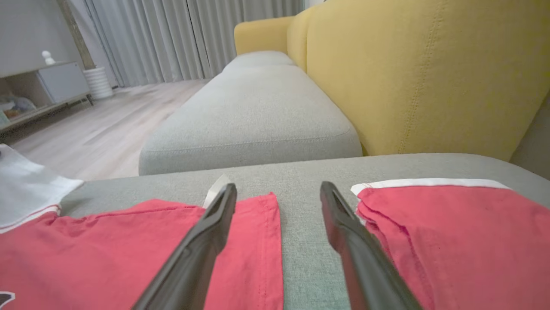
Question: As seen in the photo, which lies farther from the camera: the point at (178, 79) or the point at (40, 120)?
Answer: the point at (178, 79)

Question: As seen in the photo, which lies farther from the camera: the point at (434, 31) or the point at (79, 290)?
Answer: the point at (434, 31)

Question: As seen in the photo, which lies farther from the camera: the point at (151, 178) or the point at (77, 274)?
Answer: the point at (151, 178)

